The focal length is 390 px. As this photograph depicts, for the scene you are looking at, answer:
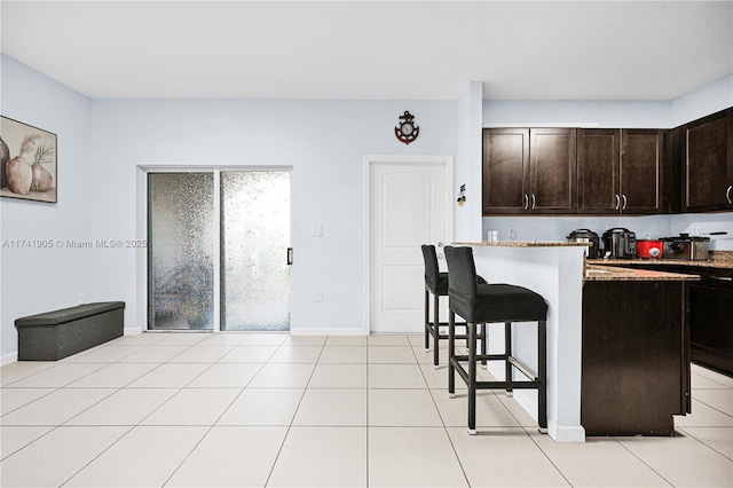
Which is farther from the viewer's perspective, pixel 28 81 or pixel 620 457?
pixel 28 81

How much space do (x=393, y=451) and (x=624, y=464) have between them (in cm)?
112

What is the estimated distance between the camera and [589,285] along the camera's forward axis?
2143mm

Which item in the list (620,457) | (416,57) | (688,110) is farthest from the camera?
(688,110)

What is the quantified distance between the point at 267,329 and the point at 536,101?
13.4 ft

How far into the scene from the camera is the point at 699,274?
3.41 meters

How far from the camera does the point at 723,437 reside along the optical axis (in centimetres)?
218

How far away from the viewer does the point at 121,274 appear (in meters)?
4.43

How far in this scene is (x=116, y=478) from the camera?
5.88 feet

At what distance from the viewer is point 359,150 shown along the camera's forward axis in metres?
4.45

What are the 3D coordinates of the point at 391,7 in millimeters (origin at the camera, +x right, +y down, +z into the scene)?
(171, -1639, 2709)

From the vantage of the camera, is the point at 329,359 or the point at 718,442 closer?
the point at 718,442

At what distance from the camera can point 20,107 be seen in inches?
140

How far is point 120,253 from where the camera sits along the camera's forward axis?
444 centimetres

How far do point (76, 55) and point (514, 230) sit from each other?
466cm

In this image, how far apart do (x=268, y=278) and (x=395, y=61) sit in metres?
2.70

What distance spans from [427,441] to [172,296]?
11.8ft

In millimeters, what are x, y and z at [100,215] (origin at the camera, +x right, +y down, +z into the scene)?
(-3023, -319, 4438)

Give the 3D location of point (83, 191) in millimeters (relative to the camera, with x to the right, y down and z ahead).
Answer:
(-3116, -573, 4297)

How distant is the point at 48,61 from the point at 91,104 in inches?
37.1

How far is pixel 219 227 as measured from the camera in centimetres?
449

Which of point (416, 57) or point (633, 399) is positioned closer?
point (633, 399)

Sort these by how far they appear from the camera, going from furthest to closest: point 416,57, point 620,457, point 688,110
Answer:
point 688,110 → point 416,57 → point 620,457
